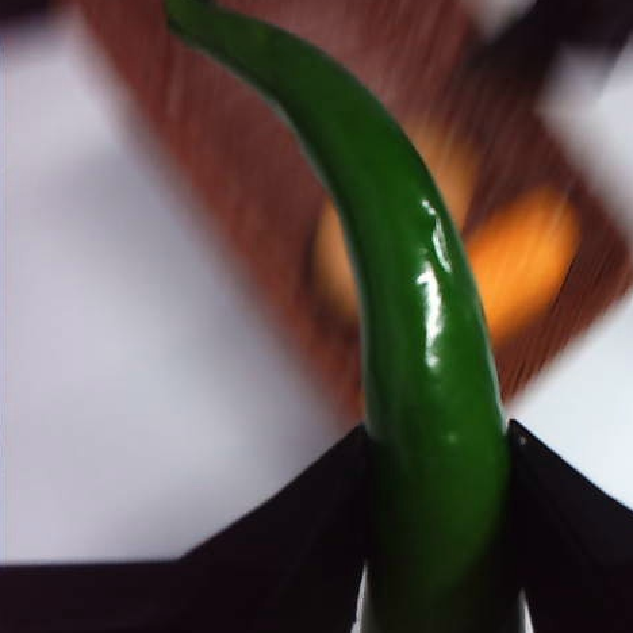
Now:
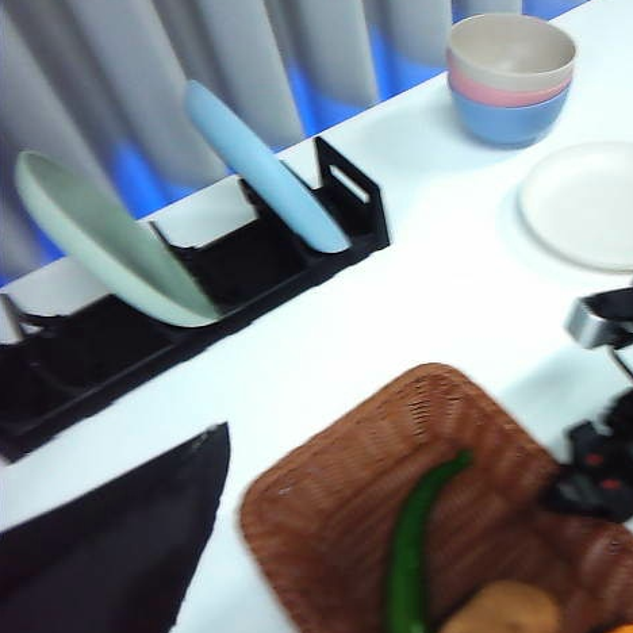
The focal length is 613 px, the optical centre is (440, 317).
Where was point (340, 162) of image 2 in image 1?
out of view
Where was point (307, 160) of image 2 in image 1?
out of view
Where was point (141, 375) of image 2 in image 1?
out of view
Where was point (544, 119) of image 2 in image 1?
out of view
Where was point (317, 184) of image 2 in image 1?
out of view
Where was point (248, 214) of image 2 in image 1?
out of view
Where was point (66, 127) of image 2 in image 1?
out of view
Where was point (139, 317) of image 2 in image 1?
out of view
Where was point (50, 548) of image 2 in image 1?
on the gripper
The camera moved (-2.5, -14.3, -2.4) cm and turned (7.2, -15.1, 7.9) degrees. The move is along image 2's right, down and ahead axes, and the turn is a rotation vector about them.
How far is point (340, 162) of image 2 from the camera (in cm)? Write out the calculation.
Same point in image 1: out of view, so can't triangulate
Depth by eye: about 64.2 cm
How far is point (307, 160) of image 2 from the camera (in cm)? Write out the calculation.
Same point in image 1: out of view, so can't triangulate
Depth by eye: about 76.6 cm
